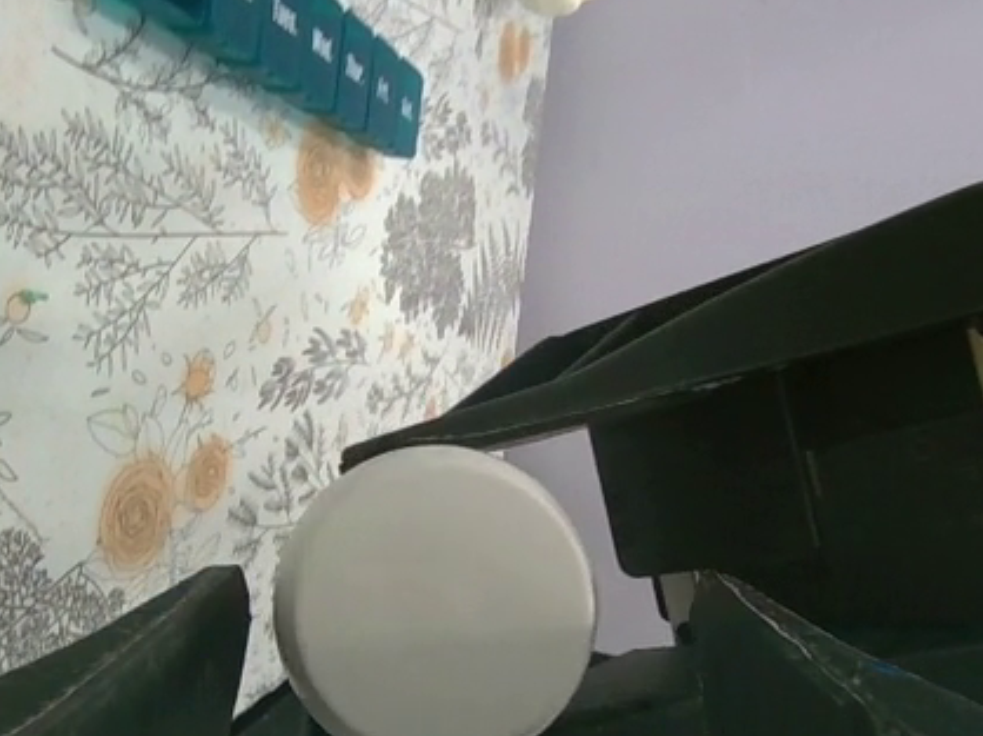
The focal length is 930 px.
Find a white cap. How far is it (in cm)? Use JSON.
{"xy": [433, 607], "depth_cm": 12.0}
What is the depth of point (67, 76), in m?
0.248
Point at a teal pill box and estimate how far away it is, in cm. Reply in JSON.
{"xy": [250, 12], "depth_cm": 28.4}
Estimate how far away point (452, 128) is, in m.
0.535
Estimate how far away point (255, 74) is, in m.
0.306
